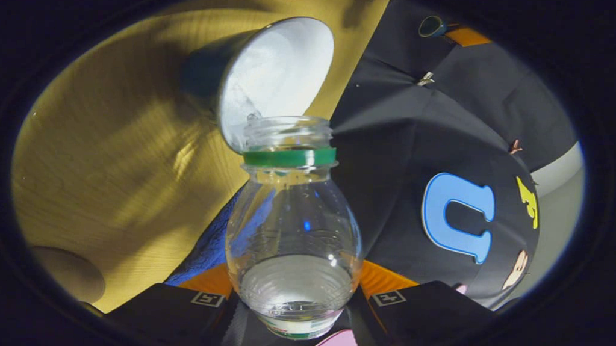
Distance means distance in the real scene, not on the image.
[INFO] distance from the spot at pixel (335, 310) to the spot at pixel (377, 170): 0.457 m
[INFO] distance from the spot at pixel (285, 147) to the spot at pixel (364, 236): 0.372 m
[INFO] distance from the spot at pixel (261, 132) to the spot at pixel (308, 156): 0.023 m
[INFO] larger camera distance the spot at pixel (364, 173) or the spot at pixel (285, 147): The spot at pixel (364, 173)
[INFO] estimated depth of the spot at pixel (364, 236): 0.373 m
[INFO] measured depth of the spot at pixel (335, 310): 0.069 m
[INFO] nearest pick (the spot at pixel (377, 170), the spot at pixel (261, 132)): The spot at pixel (261, 132)
